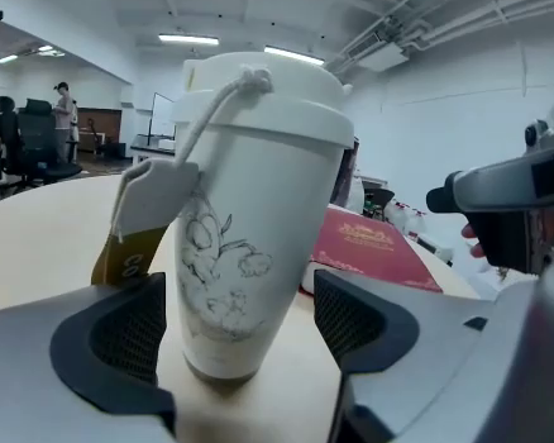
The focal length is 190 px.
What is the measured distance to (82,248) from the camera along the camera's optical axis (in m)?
0.191

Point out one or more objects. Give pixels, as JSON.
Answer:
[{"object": "paper tag", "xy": [149, 198]}]

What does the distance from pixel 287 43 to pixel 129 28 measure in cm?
370.4

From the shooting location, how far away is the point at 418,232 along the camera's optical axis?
246.7 centimetres

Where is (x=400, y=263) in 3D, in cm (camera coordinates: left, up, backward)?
(-17.5, -6.5, -26.2)

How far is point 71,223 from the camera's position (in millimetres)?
221

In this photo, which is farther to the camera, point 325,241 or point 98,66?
point 98,66

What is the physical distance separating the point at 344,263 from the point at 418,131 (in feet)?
11.635

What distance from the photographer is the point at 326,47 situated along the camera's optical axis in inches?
125.96

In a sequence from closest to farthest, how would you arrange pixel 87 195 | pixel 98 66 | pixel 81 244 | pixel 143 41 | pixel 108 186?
pixel 81 244
pixel 87 195
pixel 108 186
pixel 98 66
pixel 143 41

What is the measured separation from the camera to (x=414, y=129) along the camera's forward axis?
2.672 m

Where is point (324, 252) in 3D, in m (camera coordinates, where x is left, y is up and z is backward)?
(-0.063, -0.042, -0.260)

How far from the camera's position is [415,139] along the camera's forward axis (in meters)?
2.672

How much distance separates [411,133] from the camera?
2.732m

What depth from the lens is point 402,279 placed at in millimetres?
224

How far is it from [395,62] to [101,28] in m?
5.593

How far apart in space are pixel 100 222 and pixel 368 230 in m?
0.506

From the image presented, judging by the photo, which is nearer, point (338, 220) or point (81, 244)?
point (81, 244)
